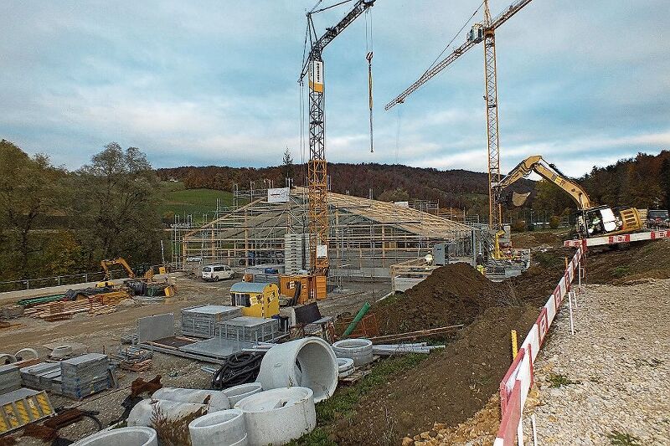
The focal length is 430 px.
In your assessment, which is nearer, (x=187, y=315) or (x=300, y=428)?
(x=300, y=428)

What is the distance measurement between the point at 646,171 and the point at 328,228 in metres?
64.9

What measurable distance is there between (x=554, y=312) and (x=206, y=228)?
95.2 feet

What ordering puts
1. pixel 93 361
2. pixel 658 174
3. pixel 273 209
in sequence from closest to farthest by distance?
pixel 93 361
pixel 273 209
pixel 658 174

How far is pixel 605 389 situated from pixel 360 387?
4331 millimetres

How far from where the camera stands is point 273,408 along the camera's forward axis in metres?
6.32

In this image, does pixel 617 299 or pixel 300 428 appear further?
pixel 617 299

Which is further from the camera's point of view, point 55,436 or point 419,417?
point 55,436

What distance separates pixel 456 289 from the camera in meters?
14.6

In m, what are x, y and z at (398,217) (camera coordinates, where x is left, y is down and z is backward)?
(-4.18, -0.33, -28.52)

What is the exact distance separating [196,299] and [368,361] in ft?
49.2

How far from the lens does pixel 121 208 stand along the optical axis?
32.8m

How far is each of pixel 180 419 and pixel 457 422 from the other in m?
4.02

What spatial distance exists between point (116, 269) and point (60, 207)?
568 centimetres

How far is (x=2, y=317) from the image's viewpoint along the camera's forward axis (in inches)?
739

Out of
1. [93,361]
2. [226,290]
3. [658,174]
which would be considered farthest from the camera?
[658,174]

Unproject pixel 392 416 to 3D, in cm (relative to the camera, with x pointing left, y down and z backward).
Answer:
(-76, 255, -569)

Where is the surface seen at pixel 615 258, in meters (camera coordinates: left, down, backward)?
(-12.82, 1.61, -19.77)

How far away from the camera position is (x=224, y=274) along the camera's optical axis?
99.0ft

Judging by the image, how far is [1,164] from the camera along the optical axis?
90.0 ft

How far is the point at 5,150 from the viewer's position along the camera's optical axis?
91.9 feet

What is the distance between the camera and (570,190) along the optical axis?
70.9 feet

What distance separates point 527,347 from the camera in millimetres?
4891
